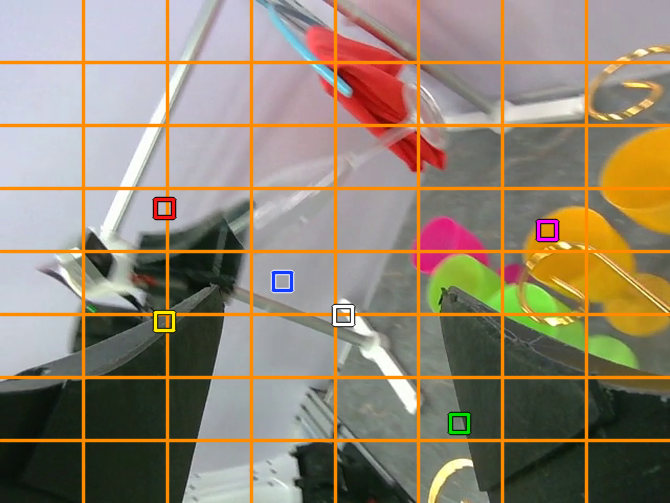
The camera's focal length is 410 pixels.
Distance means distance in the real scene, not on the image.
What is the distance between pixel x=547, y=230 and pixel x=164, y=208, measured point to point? roughly 67.2 centimetres
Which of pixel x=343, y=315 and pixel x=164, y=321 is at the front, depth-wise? pixel x=164, y=321
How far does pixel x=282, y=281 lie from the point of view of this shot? roughly 92.1 centimetres
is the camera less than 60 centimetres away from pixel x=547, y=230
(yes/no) yes
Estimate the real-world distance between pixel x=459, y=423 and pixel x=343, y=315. roughly 43.5 centimetres
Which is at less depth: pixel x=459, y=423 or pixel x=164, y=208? pixel x=459, y=423
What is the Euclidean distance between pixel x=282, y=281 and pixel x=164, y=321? roughly 81.7 centimetres
